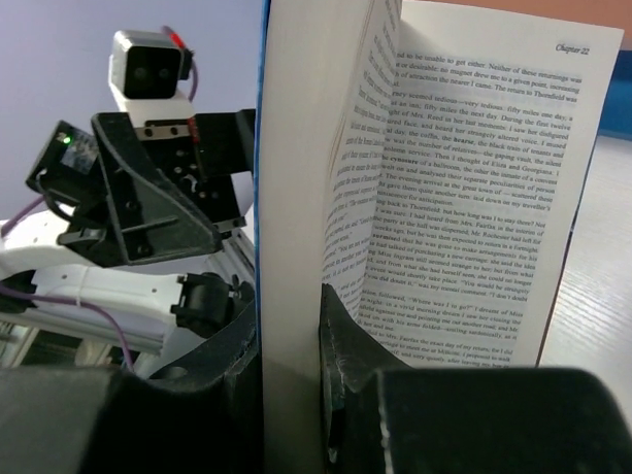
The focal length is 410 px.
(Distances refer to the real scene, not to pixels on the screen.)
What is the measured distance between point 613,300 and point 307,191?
13.46 inches

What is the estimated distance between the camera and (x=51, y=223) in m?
0.428

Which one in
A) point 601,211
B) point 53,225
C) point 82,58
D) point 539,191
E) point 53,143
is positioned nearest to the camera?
point 539,191

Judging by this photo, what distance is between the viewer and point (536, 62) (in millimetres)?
214

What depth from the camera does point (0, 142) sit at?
26.22 inches

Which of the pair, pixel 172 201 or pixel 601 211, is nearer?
pixel 172 201

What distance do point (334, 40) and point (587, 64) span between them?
18.9 centimetres

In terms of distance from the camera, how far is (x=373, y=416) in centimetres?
3.4

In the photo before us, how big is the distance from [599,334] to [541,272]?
6.20 inches

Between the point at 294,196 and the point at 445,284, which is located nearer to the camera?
the point at 294,196

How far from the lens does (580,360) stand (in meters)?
0.330

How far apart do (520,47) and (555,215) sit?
92mm

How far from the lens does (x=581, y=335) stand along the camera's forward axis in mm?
336

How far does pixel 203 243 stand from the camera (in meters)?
0.230

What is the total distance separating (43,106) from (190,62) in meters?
0.516

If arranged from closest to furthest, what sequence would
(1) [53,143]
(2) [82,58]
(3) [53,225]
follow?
(1) [53,143], (3) [53,225], (2) [82,58]

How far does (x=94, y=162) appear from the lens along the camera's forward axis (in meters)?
0.323

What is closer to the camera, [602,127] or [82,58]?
[602,127]

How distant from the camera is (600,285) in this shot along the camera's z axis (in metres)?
0.341

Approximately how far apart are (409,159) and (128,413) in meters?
0.211

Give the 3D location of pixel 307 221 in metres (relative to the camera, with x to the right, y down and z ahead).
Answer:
(-0.002, -0.004, 0.101)

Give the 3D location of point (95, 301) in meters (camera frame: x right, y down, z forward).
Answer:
(-0.308, 0.090, 0.563)

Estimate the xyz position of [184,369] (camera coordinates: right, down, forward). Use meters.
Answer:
(-0.024, 0.024, 0.073)
